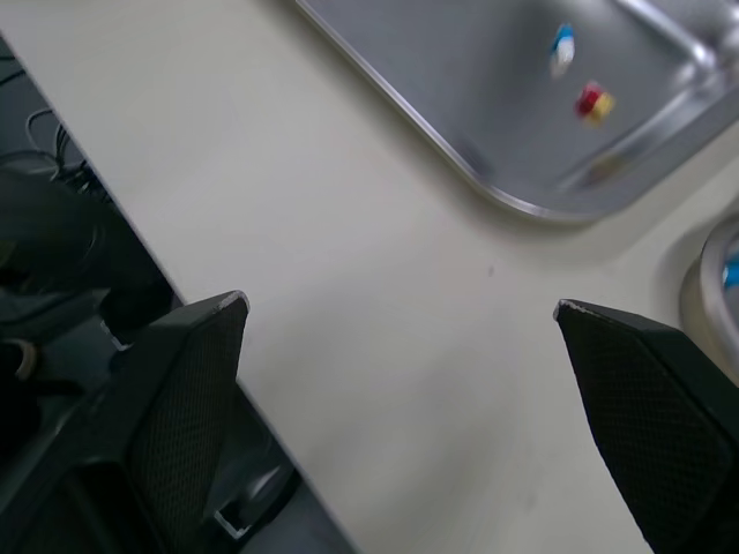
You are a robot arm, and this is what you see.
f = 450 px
Question: Looking at this photo, is the surface at (360,481) farther from the camera than the surface at (500,268)?
a) No
b) Yes
Answer: a) No

Question: Give me the range from the camera to the surface at (357,159).
a) 4 cm
b) 12 cm
c) 20 cm
d) 7 cm
Answer: c) 20 cm

Question: Work out how far the surface at (357,159) is from the surface at (500,268).
a) 24 cm
b) 8 cm
c) 14 cm
Answer: b) 8 cm

